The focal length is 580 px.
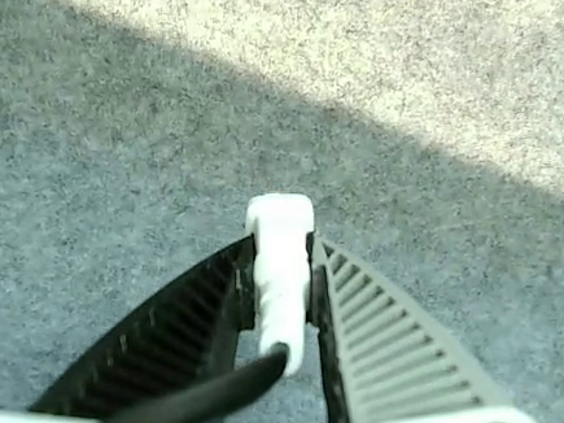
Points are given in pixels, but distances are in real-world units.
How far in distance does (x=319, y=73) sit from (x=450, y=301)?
8.9cm

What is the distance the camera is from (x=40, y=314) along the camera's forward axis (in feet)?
0.62

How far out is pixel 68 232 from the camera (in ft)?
0.62

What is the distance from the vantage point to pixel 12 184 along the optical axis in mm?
185

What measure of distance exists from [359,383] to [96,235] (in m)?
0.12

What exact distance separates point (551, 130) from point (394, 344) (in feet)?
0.45

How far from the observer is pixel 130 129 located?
18.6cm

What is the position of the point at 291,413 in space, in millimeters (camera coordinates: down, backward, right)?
(67, -200, 3)

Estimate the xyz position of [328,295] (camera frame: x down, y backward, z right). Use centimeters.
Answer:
(1.6, -11.2, 0.9)

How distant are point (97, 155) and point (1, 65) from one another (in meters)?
0.04

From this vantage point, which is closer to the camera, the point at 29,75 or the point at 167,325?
the point at 167,325

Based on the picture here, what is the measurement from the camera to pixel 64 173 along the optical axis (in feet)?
0.61

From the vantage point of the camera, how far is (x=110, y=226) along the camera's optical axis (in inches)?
7.42

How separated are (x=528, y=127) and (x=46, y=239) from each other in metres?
0.16

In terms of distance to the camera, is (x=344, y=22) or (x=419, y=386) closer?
(x=419, y=386)

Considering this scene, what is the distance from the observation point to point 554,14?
196 millimetres

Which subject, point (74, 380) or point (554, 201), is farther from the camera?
point (554, 201)

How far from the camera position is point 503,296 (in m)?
0.20

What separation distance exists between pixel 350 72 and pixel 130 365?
12.9cm

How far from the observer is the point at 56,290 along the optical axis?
18.9cm

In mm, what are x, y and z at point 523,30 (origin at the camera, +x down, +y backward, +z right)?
(-62, -195, 82)
